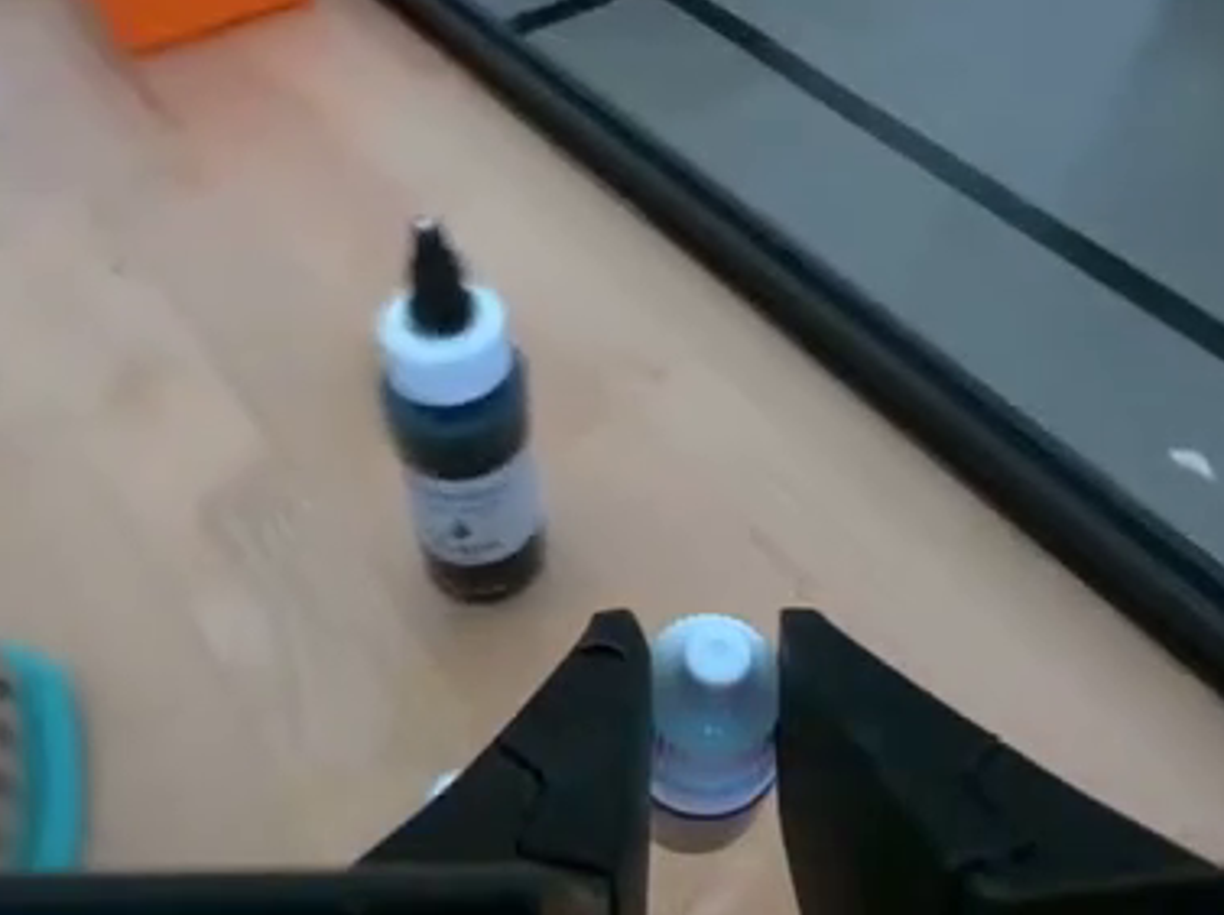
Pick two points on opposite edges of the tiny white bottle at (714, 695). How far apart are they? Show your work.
Actual size ≈ 2.1 cm
Edge pixels: (714, 614), (714, 819)
Apparent size = 819 − 614 = 205 px
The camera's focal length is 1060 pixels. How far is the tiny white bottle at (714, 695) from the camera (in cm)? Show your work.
Distance from the camera = focal length × actual size / apparent size = 1060 × 2.1 / 205 = 10.9 cm
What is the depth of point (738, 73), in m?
1.968
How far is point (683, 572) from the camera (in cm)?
29.6
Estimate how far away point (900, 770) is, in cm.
7.0
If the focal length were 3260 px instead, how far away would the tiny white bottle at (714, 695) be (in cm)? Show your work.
Distance from the camera = focal length × actual size / apparent size = 3260 × 2.1 / 205 = 33.4 cm
